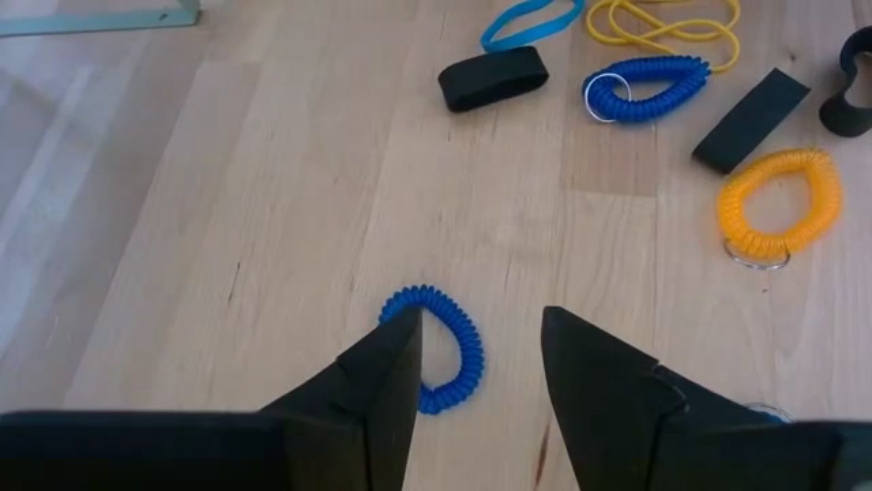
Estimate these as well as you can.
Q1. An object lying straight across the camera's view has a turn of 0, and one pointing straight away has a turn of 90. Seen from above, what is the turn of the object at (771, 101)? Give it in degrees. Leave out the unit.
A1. 42

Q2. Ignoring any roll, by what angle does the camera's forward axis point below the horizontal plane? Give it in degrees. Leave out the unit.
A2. 68

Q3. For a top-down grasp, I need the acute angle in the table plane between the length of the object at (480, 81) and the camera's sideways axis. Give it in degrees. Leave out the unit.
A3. 15

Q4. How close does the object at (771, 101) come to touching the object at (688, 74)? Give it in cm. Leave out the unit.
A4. 2.0

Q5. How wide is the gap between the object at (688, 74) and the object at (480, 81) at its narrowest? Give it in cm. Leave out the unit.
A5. 1.8

